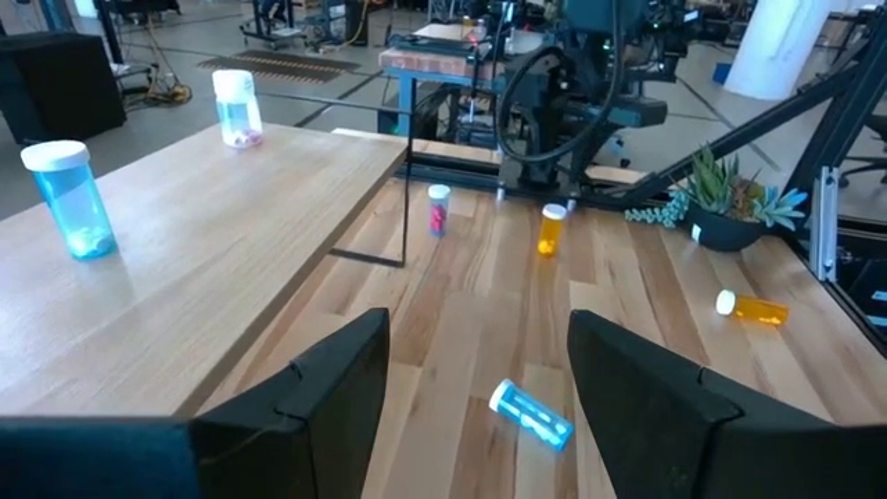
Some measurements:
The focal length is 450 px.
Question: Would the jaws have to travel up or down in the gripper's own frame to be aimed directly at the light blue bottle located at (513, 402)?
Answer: It's down in the gripper's frame.

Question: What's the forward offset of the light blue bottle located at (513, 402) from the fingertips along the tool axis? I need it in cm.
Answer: Still 19.4 centimeters.

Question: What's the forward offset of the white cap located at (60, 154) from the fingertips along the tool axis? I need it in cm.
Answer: Still 13.1 centimeters.

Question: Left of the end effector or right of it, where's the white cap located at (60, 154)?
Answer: Left for the white cap located at (60, 154).

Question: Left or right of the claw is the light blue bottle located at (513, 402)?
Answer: I'd say right.

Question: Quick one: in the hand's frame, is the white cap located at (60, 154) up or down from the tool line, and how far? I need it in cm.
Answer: Shift 2.6 centimeters up.

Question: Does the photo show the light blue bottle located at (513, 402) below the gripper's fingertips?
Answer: Yes.

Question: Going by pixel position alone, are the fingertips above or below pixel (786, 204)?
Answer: The fingertips appear below pixel (786, 204) in the photo.

